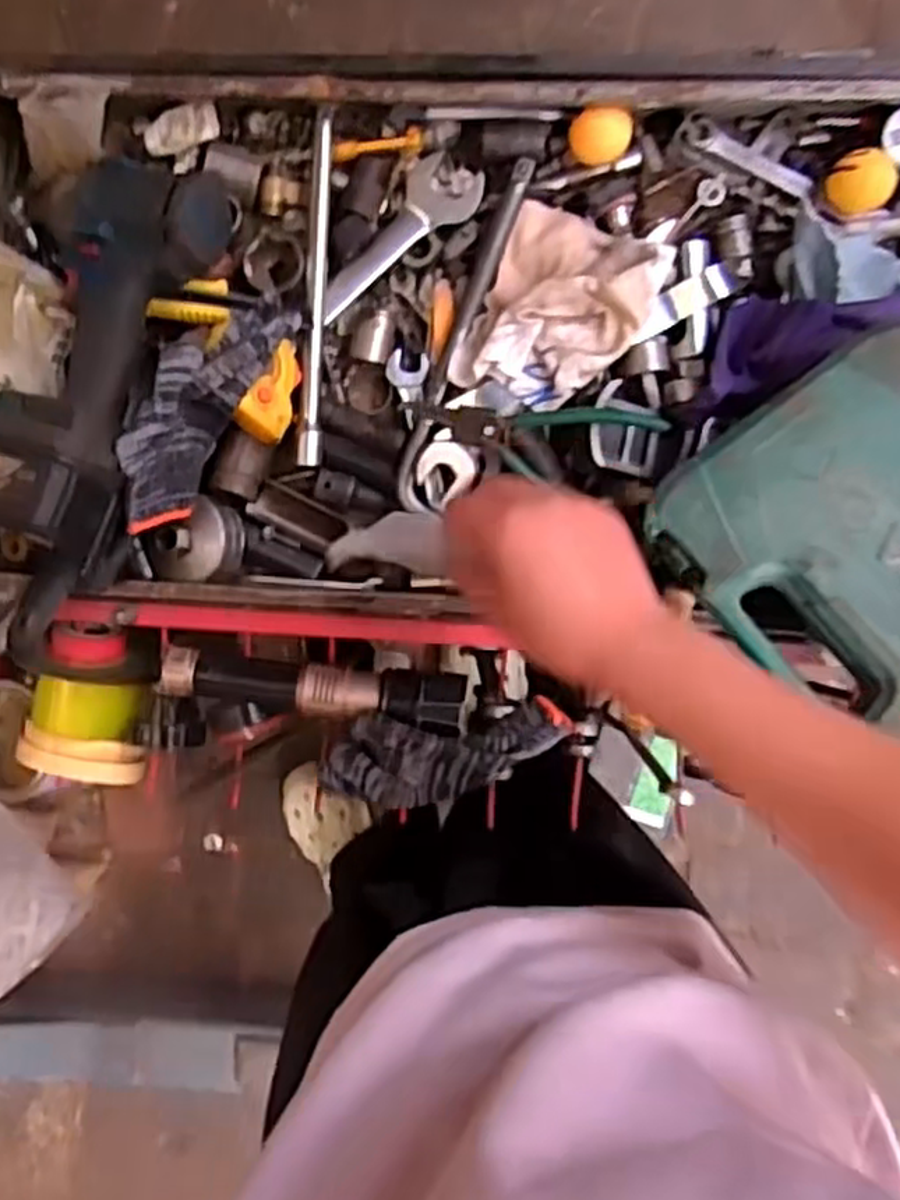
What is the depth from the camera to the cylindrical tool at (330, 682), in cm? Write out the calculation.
Edges: (160, 672), (464, 703)
Real size across the view ~ 21.1 cm
Apparent size = sqrt((464 - 160)**2 + (703 - 672)**2) = 306 px
Focal length ~ 960 px
Depth = focal length * real size / apparent size = 960 * 21.1 / 306 = 66.2 cm
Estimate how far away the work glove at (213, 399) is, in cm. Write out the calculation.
Edges: (287, 309), (127, 530)
Real size across the view ~ 17.7 cm
Apparent size = sqrt((287 - 127)**2 + (530 - 309)**2) = 273 px
Depth = focal length * real size / apparent size = 960 * 17.7 / 273 = 62.2 cm
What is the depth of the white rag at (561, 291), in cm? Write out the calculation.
Edges: (593, 223), (514, 398)
Real size across the view ~ 12.7 cm
Apparent size = sqrt((593 - 514)**2 + (398 - 223)**2) = 192 px
Depth = focal length * real size / apparent size = 960 * 12.7 / 192 = 63.5 cm
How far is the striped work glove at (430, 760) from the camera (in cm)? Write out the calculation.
Edges: (324, 756), (571, 732)
Real size across the view ~ 16.9 cm
Apparent size = sqrt((571 - 324)**2 + (756 - 732)**2) = 248 px
Depth = focal length * real size / apparent size = 960 * 16.9 / 248 = 65.4 cm
